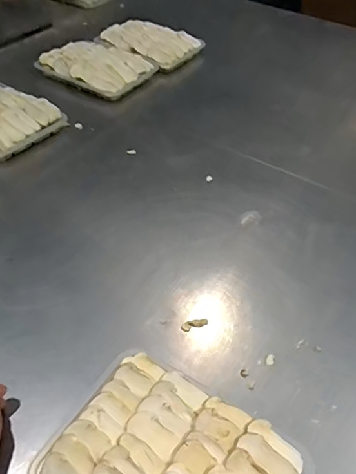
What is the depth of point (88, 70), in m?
0.730
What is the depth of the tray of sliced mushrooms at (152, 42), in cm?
82.4
